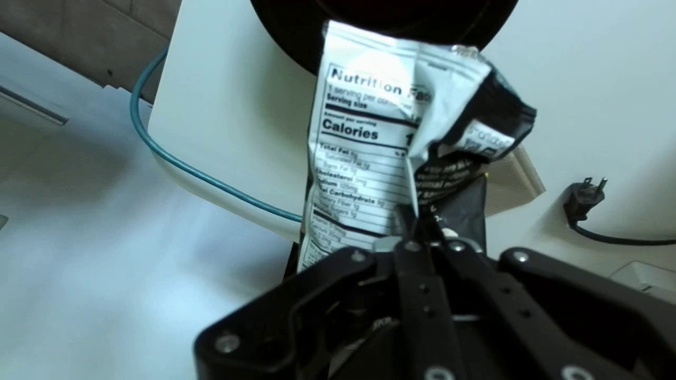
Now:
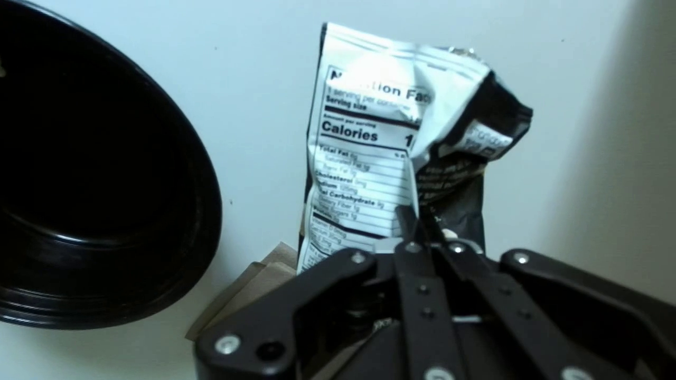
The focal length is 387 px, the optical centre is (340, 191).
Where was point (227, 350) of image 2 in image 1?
on the gripper
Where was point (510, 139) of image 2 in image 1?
moved
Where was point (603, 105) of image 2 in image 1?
out of view
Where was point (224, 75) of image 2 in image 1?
out of view
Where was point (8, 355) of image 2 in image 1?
[228, 111]
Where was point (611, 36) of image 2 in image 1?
out of view
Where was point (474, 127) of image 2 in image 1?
moved
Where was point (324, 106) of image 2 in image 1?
moved
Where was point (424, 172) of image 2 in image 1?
moved
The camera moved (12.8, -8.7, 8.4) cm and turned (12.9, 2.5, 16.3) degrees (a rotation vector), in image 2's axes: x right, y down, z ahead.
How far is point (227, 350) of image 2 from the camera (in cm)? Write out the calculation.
In image 1: it moves with the camera, so can't triangulate
Depth ≈ 8.3 cm
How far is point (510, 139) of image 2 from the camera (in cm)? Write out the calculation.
In image 1: it moved, so can't triangulate
Depth ≈ 14.4 cm
